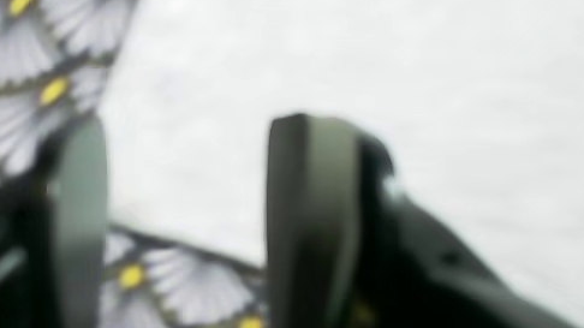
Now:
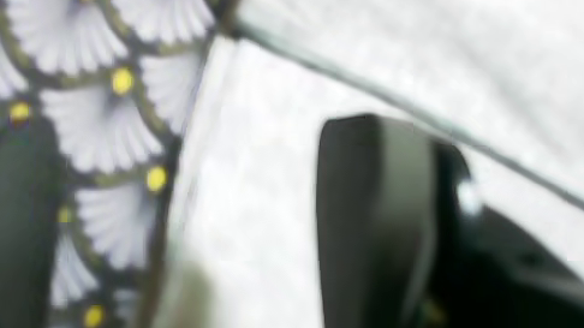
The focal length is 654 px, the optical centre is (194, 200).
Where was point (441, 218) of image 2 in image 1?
on the gripper
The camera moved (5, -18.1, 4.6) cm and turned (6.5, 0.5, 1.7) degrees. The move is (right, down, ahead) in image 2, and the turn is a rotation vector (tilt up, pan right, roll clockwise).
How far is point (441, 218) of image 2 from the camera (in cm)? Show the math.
Match in image 1: it moves with the camera, so can't triangulate
Estimated depth ≈ 8.5 cm
